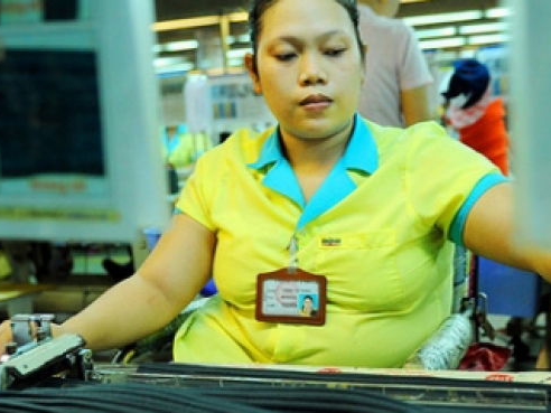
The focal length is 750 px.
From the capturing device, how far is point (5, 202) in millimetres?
415

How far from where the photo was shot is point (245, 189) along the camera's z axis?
49.2 inches

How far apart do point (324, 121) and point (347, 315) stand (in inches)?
12.5

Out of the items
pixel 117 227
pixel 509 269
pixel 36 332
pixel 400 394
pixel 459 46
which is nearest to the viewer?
pixel 117 227

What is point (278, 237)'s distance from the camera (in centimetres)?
118

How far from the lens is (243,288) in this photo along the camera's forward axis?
3.99ft

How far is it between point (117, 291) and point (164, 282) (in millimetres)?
89

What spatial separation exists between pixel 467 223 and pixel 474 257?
25.3 inches

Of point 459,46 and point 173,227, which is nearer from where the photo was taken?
point 173,227

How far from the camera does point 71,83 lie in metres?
0.40

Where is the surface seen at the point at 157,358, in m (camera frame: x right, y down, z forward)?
(-0.20, 0.26, 1.31)

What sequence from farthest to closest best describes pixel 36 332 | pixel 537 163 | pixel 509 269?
pixel 509 269 > pixel 36 332 > pixel 537 163

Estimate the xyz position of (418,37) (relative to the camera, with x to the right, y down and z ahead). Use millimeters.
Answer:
(400, -475, 2067)

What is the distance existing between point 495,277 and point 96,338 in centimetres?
108

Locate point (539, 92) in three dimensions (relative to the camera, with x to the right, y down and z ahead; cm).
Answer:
(12, -5, 32)

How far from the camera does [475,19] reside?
986 mm

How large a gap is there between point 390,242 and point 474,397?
499mm

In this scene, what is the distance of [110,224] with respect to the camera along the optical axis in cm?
40

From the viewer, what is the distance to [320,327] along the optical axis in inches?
44.4

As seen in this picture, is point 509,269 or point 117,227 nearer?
point 117,227

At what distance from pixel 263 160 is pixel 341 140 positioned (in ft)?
0.44

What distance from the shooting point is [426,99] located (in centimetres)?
204

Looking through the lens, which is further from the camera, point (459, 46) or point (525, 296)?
point (459, 46)
